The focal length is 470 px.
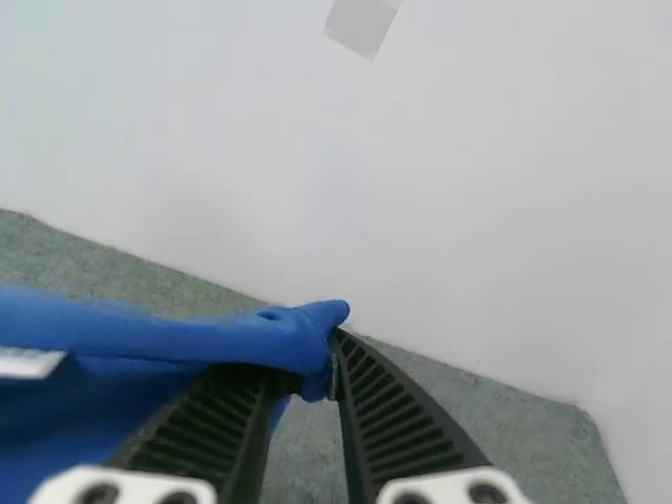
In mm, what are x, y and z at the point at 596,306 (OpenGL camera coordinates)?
(325, -70, -618)

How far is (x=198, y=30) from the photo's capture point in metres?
0.465

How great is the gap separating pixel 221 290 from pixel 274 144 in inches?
8.18

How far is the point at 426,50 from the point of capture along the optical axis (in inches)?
18.51

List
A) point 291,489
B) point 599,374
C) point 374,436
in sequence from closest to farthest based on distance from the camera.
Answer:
point 374,436
point 291,489
point 599,374

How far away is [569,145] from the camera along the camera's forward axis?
51.0 cm

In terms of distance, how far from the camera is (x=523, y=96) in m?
0.487

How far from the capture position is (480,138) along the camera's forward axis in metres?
0.513

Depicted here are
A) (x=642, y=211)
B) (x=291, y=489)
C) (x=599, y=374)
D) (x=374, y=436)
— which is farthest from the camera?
(x=599, y=374)

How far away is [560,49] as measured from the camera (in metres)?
0.462

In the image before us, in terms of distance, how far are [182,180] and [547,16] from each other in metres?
0.421

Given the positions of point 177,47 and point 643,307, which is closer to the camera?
point 177,47

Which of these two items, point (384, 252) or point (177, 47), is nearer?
point (177, 47)

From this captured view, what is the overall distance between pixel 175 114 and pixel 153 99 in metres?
0.026

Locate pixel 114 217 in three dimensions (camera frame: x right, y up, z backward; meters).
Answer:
(-0.289, 0.043, -0.593)

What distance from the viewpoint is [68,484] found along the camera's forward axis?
7.0 cm

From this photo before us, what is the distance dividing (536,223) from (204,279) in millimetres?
420

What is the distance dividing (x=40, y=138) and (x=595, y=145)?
2.016ft

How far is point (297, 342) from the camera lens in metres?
0.115

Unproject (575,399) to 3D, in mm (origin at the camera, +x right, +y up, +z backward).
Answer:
(333, -214, -692)

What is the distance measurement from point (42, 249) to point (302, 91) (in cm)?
36.3

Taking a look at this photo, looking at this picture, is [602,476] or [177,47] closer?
[177,47]

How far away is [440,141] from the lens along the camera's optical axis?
518 millimetres
